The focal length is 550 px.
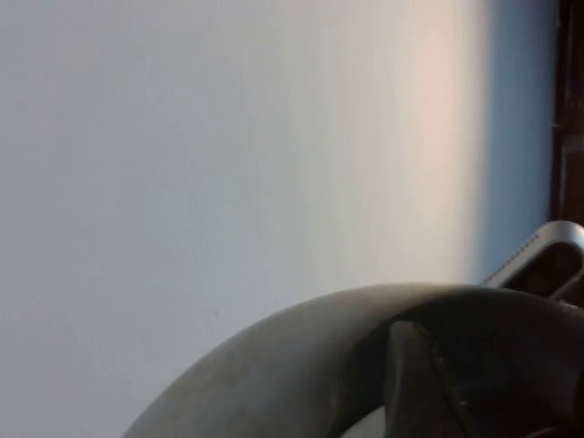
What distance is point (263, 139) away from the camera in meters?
0.524

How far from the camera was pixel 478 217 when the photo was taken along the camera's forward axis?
876 mm

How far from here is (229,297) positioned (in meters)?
0.512

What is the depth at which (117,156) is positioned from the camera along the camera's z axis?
1.332 ft

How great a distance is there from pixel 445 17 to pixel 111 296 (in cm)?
57.0

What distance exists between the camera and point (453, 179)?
805mm

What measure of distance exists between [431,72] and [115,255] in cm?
50.0

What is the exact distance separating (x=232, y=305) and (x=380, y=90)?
31.6 centimetres

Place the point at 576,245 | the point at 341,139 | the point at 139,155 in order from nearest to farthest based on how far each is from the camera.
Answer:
the point at 576,245 → the point at 139,155 → the point at 341,139

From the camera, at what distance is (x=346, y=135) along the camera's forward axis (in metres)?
0.618

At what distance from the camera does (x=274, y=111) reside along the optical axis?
531 millimetres

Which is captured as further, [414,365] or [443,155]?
[443,155]

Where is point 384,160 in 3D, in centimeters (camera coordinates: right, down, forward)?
(11.8, -8.2, 67.7)

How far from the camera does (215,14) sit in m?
0.464

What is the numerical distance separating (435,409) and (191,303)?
1.357 ft

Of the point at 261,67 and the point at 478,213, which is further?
the point at 478,213

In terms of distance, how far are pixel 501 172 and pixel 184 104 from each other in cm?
63.9

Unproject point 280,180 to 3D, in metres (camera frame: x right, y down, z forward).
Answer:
(-0.008, -0.046, 0.549)

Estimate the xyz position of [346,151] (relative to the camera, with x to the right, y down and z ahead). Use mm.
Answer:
(65, -84, 621)

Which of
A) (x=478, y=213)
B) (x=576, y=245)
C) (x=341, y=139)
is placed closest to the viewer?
(x=576, y=245)

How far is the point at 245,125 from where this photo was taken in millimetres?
505

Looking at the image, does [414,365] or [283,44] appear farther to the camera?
[283,44]

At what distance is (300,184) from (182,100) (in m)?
0.169
